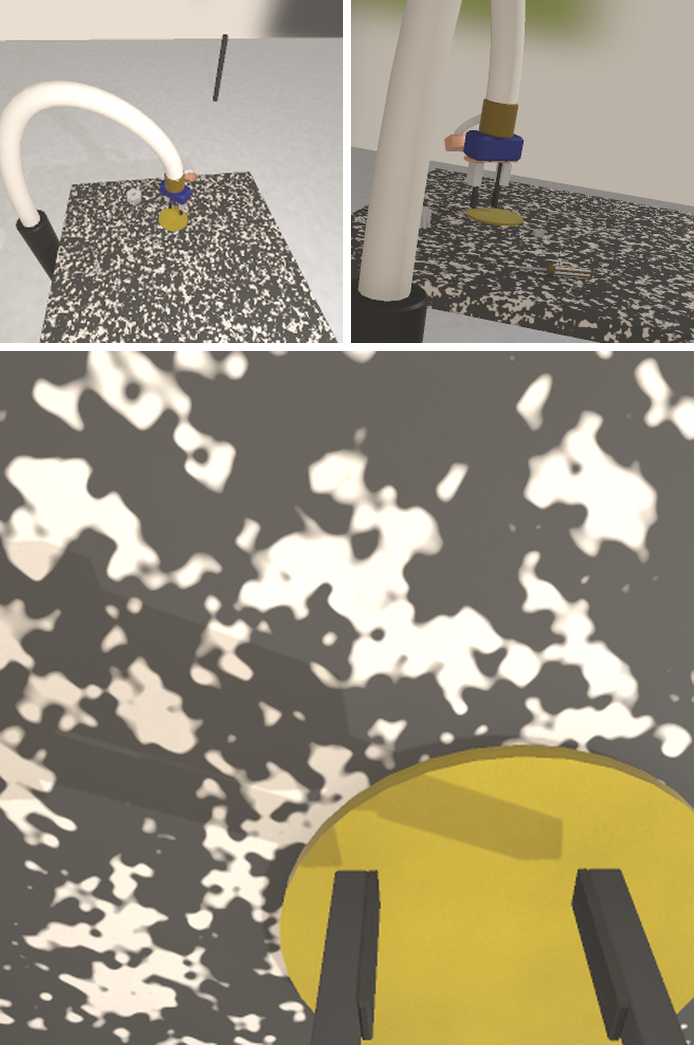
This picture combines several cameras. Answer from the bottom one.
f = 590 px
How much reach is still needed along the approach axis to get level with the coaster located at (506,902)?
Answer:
Roughly 0.007 metres.
